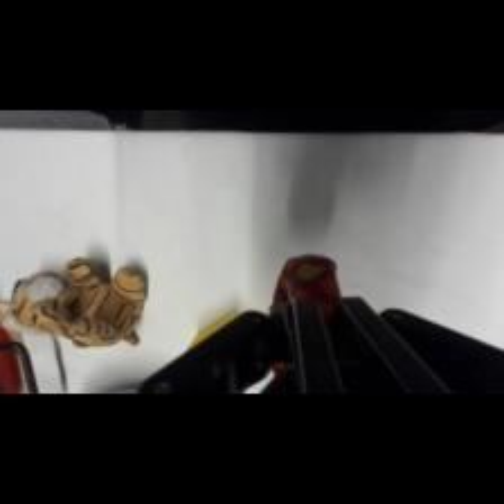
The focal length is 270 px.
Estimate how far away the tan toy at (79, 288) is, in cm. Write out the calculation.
True size ≈ 8.2 cm
Edges: (72, 343), (84, 259)
Size in the image = √((84 − 72)² + (343 − 259)²) = 85 px
Depth = focal length × true size ÷ size in the image = 270 × 8.2 ÷ 85 = 26.0 cm
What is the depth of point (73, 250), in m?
0.304
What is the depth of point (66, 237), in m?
0.301
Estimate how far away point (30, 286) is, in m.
0.270
